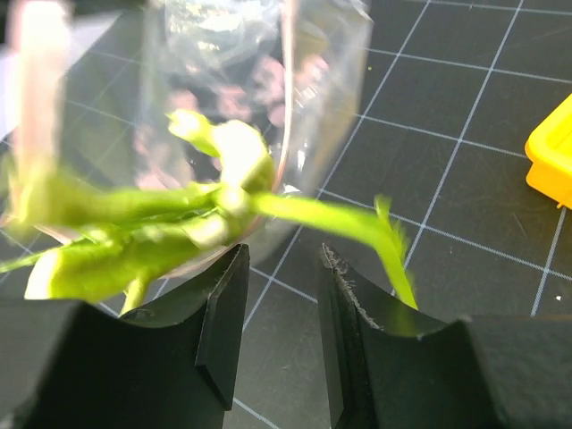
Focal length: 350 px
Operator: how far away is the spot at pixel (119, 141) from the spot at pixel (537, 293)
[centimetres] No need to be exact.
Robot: 52
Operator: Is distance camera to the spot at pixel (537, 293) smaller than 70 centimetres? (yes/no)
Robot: Yes.
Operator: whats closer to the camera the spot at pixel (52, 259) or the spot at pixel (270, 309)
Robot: spot at pixel (52, 259)
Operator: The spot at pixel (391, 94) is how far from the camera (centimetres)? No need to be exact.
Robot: 41
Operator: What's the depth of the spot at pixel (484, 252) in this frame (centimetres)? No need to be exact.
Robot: 31
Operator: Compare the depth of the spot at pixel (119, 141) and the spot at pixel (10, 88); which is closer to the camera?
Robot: spot at pixel (119, 141)
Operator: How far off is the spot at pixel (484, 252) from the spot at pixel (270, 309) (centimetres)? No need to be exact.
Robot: 20
